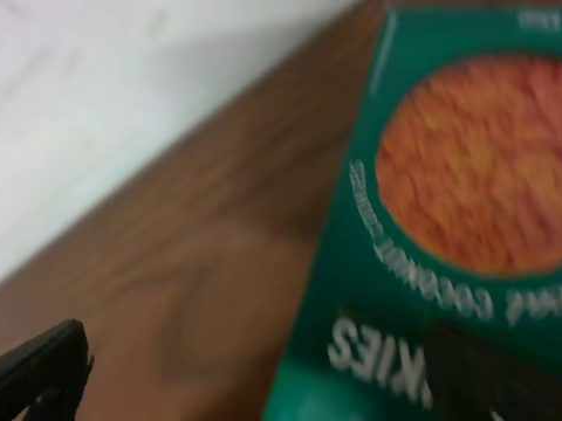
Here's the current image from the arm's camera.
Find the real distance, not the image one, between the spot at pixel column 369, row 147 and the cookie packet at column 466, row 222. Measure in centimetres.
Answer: Around 3.2 centimeters.
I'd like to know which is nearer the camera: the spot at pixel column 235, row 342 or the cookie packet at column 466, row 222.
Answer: The nearer one is the cookie packet at column 466, row 222.
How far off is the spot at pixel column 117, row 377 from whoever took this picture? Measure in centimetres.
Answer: The spot at pixel column 117, row 377 sits about 17.4 centimeters away.
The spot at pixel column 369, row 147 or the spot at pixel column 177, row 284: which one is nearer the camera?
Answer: The spot at pixel column 369, row 147, by the look of it.
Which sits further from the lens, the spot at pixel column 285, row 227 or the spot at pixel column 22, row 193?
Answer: The spot at pixel column 22, row 193 is more distant.
